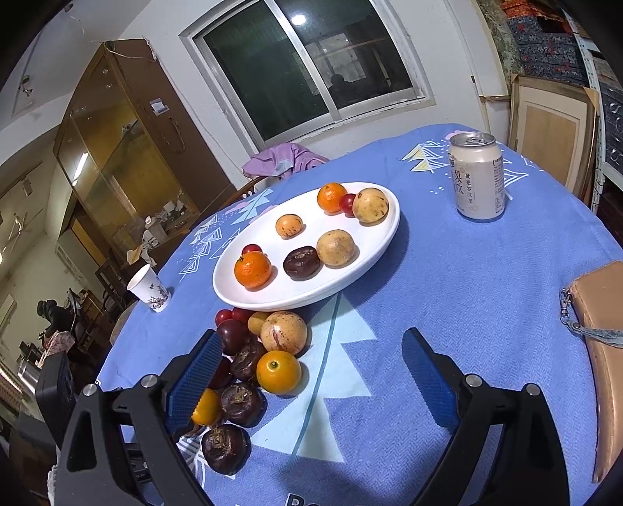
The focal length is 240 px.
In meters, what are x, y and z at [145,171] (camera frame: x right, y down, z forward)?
(-1.075, -0.603, 1.177)

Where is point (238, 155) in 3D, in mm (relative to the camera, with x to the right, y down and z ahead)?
(-485, -717, 1391)

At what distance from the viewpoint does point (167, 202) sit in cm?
153.8

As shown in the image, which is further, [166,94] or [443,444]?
[166,94]

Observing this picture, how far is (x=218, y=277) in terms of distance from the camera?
30.1 cm

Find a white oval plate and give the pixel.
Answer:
(385,229)

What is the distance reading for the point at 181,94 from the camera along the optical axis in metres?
1.084

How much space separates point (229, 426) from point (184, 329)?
8.45 inches

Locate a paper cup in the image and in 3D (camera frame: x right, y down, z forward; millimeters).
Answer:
(150,290), at (-321, 49, 392)

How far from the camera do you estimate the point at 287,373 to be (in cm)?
17.0

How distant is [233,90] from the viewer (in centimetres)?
119.9

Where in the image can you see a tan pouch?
[601,347]

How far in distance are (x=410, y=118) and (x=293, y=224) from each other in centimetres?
120.4

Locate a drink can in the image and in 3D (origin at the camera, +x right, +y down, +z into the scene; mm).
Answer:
[477,177], at (166, -89, 189)

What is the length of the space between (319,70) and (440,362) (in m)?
1.539

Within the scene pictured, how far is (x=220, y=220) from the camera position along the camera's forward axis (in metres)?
0.648

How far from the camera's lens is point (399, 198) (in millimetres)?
328

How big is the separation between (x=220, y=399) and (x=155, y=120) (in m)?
1.423

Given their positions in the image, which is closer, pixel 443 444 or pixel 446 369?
pixel 446 369

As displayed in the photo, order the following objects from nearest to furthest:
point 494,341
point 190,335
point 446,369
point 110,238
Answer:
1. point 446,369
2. point 494,341
3. point 190,335
4. point 110,238

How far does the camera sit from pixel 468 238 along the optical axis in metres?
0.215
